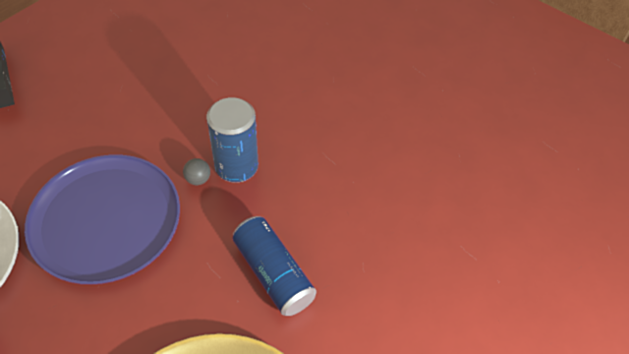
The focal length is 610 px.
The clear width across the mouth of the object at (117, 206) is 20.4 centimeters.
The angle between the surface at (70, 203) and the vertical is 90°.
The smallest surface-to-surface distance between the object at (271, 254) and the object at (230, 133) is 8.6 centimeters.
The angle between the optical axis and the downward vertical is 35°.
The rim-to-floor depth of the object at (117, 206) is 1.2 centimeters.
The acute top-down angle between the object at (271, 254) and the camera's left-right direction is 56°.
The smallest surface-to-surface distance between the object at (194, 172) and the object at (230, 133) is 0.9 centimeters.
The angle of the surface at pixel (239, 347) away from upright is 59°.
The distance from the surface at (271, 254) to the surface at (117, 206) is 25.2 centimeters.
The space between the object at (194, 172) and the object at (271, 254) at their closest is 10.6 centimeters.
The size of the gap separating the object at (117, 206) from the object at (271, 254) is 8.3 centimeters.
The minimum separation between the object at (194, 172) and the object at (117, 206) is 1.8 centimeters.
